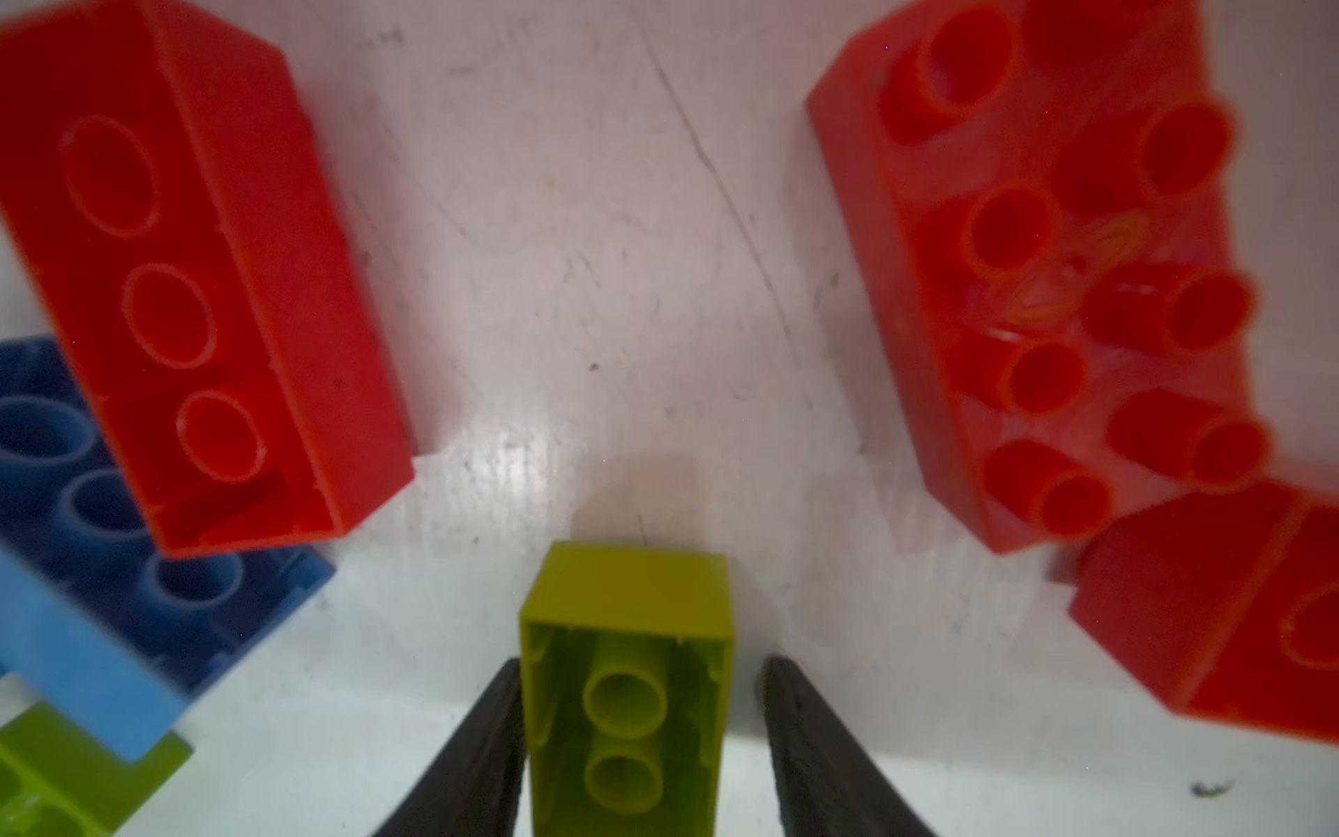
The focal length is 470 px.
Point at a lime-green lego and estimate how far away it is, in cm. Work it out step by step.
Pixel: (625, 614)
Edges: (523, 689), (729, 689)
Apparent size = 729 − 523 = 206 px
True size ≈ 3.1 cm
Depth = focal length × true size ÷ apparent size = 470 × 3.1 ÷ 206 = 7.1 cm
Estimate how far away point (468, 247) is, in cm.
7.7
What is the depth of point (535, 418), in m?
0.085
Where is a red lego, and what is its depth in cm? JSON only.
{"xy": [164, 199], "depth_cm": 5.8}
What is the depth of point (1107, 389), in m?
0.057
